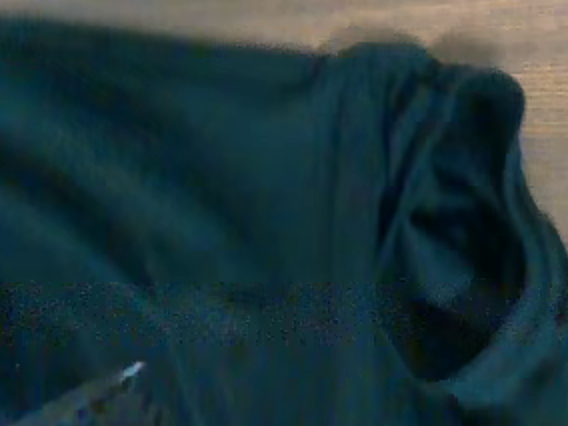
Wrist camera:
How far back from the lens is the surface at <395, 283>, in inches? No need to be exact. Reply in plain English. The camera is separated from the surface at <395, 283> by 11 in.
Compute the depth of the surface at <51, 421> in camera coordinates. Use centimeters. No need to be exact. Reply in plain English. Along the camera's viewing axis, the surface at <51, 421> is 8 cm out.
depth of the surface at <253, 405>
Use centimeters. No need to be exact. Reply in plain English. The surface at <253, 405> is at a depth of 32 cm.
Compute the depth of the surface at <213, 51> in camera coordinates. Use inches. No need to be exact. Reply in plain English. The surface at <213, 51> sits 13 in from the camera.
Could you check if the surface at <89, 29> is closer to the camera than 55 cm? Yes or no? yes
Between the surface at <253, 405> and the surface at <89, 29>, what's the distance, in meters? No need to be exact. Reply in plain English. A string stretched from the surface at <253, 405> to the surface at <89, 29> would measure 0.21 m.
